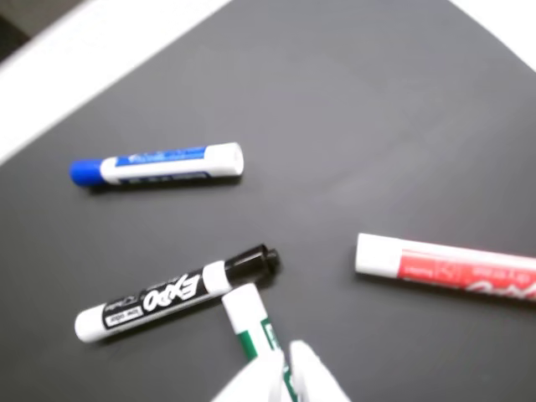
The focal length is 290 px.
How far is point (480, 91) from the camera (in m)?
0.145
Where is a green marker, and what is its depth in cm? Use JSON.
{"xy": [243, 303], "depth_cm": 14.1}
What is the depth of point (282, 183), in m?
0.162
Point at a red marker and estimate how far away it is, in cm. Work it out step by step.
Pixel: (496, 274)
Edge pixels: (444, 286), (450, 246)
Apparent size = sqrt((450 - 444)**2 + (286 - 246)**2) = 40 px
True size ~ 1.7 cm
Distance = focal length * true size / apparent size = 290 * 1.7 / 40 = 12.3 cm
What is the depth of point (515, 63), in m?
0.143
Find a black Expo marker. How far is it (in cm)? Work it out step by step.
Pixel: (105, 320)
Edge pixels: (75, 331), (278, 255)
Apparent size = sqrt((278 - 75)**2 + (331 - 255)**2) = 217 px
True size ~ 12.1 cm
Distance = focal length * true size / apparent size = 290 * 12.1 / 217 = 16.2 cm
